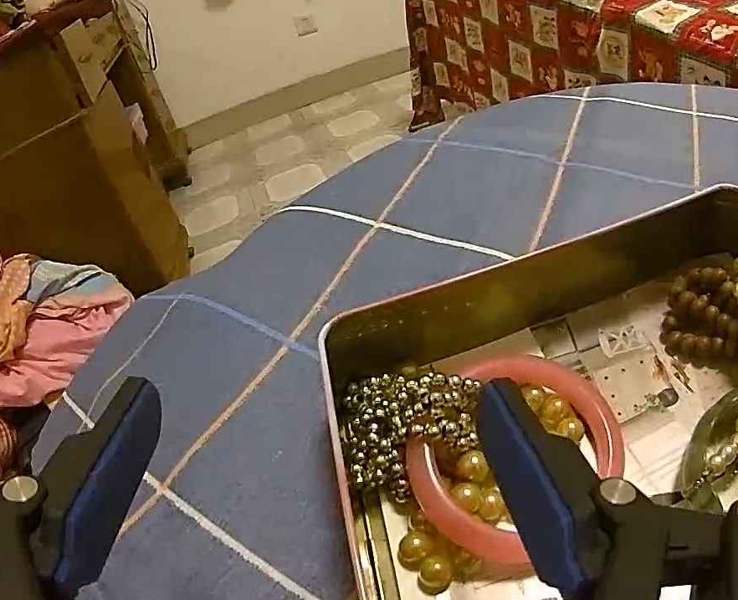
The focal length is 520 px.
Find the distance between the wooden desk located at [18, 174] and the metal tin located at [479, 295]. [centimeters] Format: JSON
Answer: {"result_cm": 104.1}
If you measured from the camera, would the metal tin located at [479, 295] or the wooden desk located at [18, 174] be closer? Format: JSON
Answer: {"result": "metal tin"}
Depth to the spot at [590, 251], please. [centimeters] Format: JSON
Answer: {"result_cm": 19.6}
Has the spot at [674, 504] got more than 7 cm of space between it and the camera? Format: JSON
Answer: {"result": true}
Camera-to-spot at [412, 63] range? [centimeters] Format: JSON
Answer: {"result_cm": 138.0}
